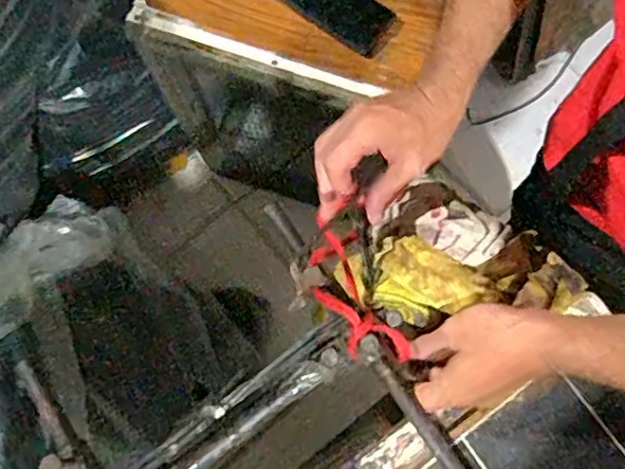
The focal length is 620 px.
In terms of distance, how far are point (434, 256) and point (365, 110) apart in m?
0.134

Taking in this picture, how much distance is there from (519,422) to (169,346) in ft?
2.061

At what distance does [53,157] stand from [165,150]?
28.9 cm

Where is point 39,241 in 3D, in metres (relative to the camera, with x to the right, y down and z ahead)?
(-0.410, 0.006, 0.967)

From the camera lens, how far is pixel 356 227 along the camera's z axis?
57.7 cm

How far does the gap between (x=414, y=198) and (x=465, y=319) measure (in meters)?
0.176

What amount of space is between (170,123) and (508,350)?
91.2 cm

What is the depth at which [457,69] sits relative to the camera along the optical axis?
1.620 ft

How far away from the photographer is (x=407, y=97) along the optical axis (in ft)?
1.663

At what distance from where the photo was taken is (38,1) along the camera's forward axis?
0.821m

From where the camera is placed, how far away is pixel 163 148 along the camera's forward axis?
4.222 feet

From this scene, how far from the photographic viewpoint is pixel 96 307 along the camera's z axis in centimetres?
97.3

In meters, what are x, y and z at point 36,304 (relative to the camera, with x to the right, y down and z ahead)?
(-0.393, 0.095, 0.924)

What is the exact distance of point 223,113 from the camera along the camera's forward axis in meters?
1.328

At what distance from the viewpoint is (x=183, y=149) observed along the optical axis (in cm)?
133.7

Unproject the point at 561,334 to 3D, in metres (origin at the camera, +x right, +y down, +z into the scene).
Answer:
(0.169, 0.065, 0.417)

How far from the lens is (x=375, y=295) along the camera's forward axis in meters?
0.516
